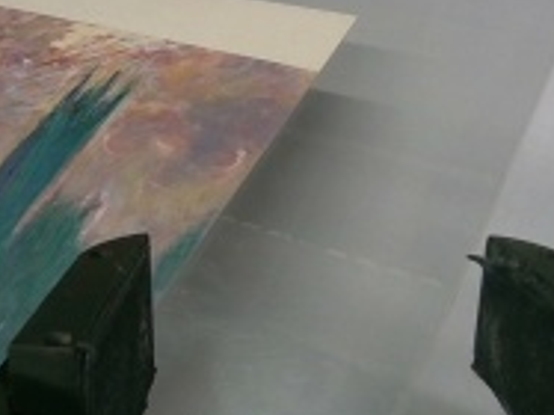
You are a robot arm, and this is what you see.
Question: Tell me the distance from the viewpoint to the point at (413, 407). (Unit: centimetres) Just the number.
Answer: 13.5

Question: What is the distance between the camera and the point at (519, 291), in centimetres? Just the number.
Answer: 8.5

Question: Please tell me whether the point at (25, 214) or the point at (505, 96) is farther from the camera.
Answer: point at (505, 96)

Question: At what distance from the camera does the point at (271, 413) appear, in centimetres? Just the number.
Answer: 14.1

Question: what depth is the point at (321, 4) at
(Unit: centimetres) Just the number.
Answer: 20.2

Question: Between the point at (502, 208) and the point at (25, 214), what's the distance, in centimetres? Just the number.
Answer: 10.8

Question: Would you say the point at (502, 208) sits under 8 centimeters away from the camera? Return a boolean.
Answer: false

